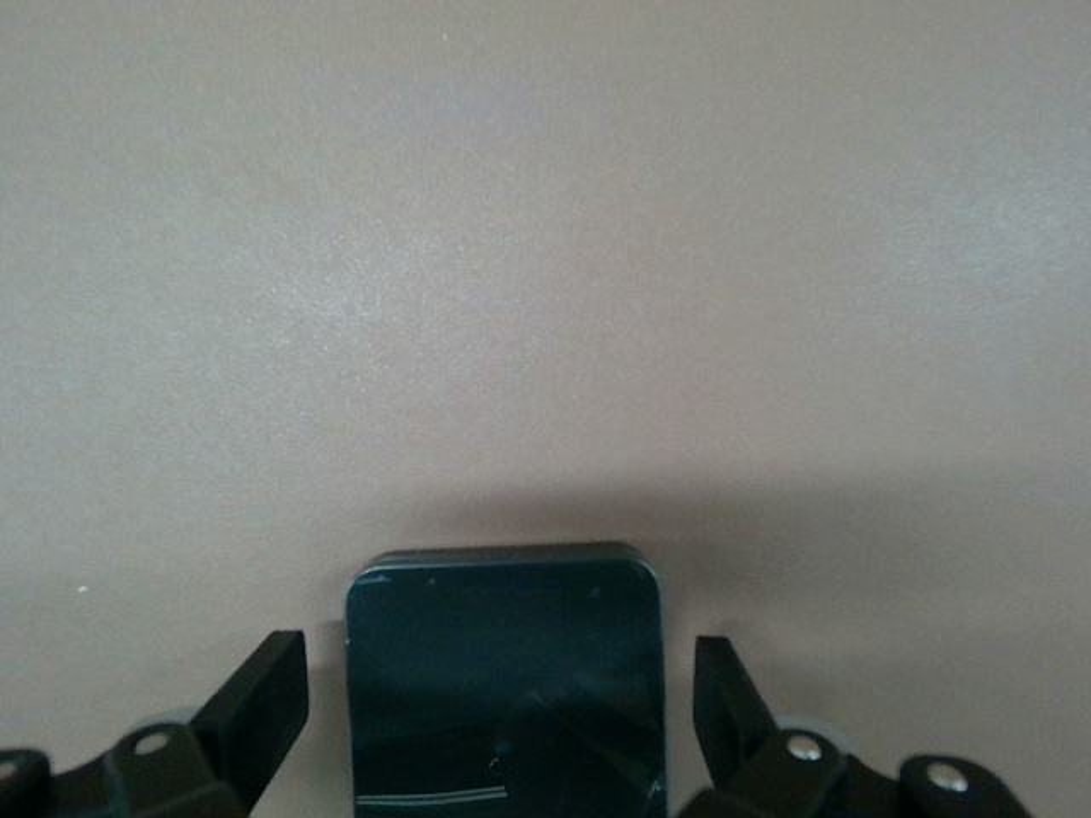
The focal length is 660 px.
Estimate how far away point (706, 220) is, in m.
0.167
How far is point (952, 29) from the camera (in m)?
0.169
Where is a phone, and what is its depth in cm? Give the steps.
Position in the image: (505, 665)
Opposite edges: (349, 685), (664, 680)
Apparent size = √((664 − 349)² + (685 − 680)²) = 315 px
Actual size ≈ 7.2 cm
Depth = focal length × actual size / apparent size = 660 × 7.2 / 315 = 15.1 cm
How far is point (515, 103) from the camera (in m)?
0.167
